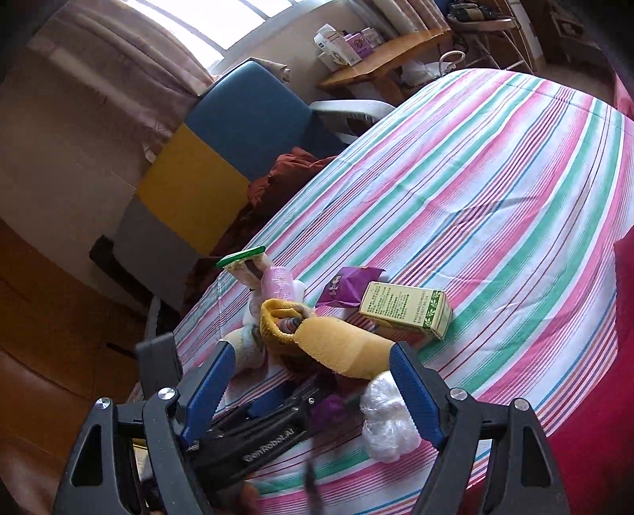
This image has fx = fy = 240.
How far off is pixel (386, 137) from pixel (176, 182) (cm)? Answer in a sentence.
The distance from pixel (176, 182) to pixel (386, 137) is 83.3 cm.
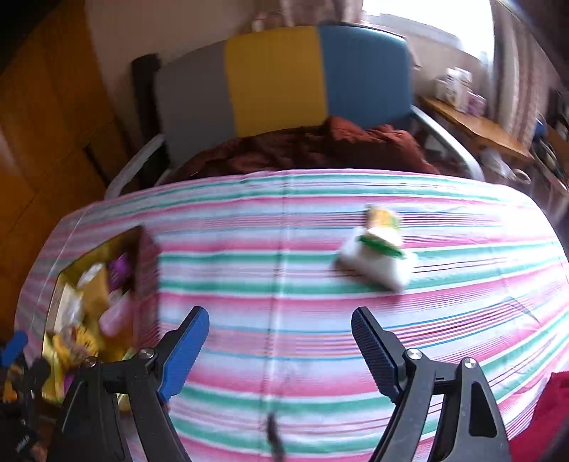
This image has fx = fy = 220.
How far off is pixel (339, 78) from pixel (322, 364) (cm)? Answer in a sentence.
The distance from pixel (322, 364) to pixel (339, 78) is 88.5 cm.
